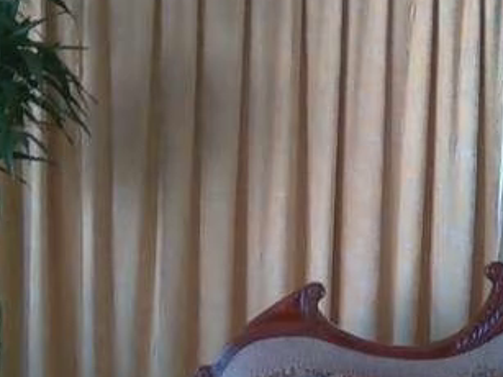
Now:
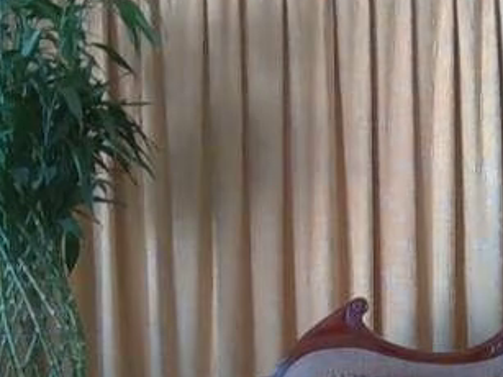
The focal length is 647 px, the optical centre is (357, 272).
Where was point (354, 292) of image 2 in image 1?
[311, 275]
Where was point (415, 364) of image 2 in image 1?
[373, 358]
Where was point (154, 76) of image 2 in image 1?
[98, 20]
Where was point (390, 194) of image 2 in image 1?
[355, 169]
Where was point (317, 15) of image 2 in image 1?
out of view
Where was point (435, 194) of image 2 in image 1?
[403, 172]
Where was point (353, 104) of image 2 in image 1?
[319, 67]
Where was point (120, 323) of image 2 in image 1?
[49, 296]
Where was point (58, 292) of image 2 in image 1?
out of view
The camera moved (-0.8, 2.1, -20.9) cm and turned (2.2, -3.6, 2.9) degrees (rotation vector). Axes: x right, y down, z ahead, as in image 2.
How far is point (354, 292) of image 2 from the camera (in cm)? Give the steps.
Match in image 1: (311, 275)
Lens distortion: small
Corrected for the turn = (311, 275) rotated by (-2.2, 3.6, -2.9) degrees = (353, 301)
Disparity in y = 301 - 292 = 9 px, too small to triangulate
Depth by eye ≈ 268.6 cm
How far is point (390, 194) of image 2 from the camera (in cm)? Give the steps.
Match in image 1: (355, 169)
Lens distortion: small
Corrected for the turn = (355, 169) rotated by (-2.2, 3.6, -2.9) degrees = (391, 193)
Disparity in x = 391 - 390 = 1 px, too small to triangulate
Depth by eye ≈ 266.3 cm
